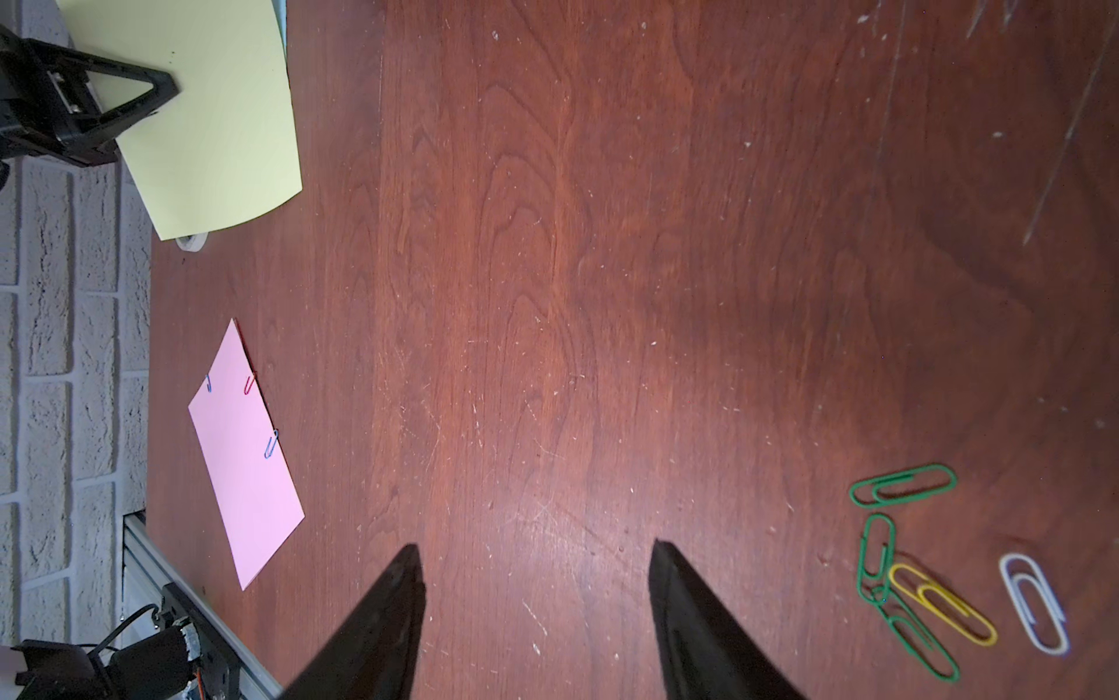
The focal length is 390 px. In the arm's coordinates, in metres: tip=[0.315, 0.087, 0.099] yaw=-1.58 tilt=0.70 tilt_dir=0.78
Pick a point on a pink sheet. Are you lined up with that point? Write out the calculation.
Pink sheet: pixel (254, 489)
Where the gripper would land if it went straight down: (648, 469)
Gap right in the picture ≈ -0.372 m
Gap up in the picture ≈ -0.078 m
Picture right, in the arm's axes = (cos(yaw), sin(yaw)) = (cos(-1.58), sin(-1.58)) = (-0.009, -1.000)
Picture up, in the arm's axes = (-sin(yaw), cos(yaw)) = (1.000, -0.009)
Move = gap right × picture right + gap up × picture up = -0.372 × (-0.009, -1.000) + (-0.078) × (1.000, -0.009) = (-0.075, 0.373) m
Target = tip + move = (0.315, 0.087) + (-0.075, 0.373) = (0.240, 0.460) m
Length of the move = √((-0.075)² + 0.373²) = 0.380 m
Lined up (within 0.02 m)? 0.380 ≥ 0.02, so no
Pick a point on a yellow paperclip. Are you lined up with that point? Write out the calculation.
Yellow paperclip: pixel (930, 584)
Where the gripper would land if it went straight down: (648, 469)
Gap right in the picture ≈ 0.090 m
Gap up in the picture ≈ -0.019 m
Picture right, in the arm's axes = (cos(yaw), sin(yaw)) = (cos(-1.58), sin(-1.58)) = (-0.009, -1.000)
Picture up, in the arm's axes = (-sin(yaw), cos(yaw)) = (1.000, -0.009)
Move = gap right × picture right + gap up × picture up = 0.090 × (-0.009, -1.000) + (-0.019) × (1.000, -0.009) = (-0.020, -0.090) m
Target = tip + move = (0.315, 0.087) + (-0.020, -0.090) = (0.295, -0.003) m
Length of the move = √((-0.020)² + (-0.090)²) = 0.092 m
Lined up (within 0.02 m)? 0.092 ≥ 0.02, so no
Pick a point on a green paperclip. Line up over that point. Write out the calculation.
Green paperclip: pixel (899, 477)
Where the gripper would land if it went straight down: (648, 469)
Gap right in the picture ≈ 0.083 m
Gap up in the picture ≈ 0.012 m (measured parallel to the ground, though from here the point appears below the landing spot)
Picture right, in the arm's axes = (cos(yaw), sin(yaw)) = (cos(-1.58), sin(-1.58)) = (-0.009, -1.000)
Picture up, in the arm's axes = (-sin(yaw), cos(yaw)) = (1.000, -0.009)
Move = gap right × picture right + gap up × picture up = 0.083 × (-0.009, -1.000) + 0.012 × (1.000, -0.009) = (0.011, -0.083) m
Target = tip + move = (0.315, 0.087) + (0.011, -0.083) = (0.326, 0.004) m
Length of the move = √(0.011² + (-0.083)²) = 0.084 m
Lined up already (within 0.02 m)? 0.084 ≥ 0.02, so no
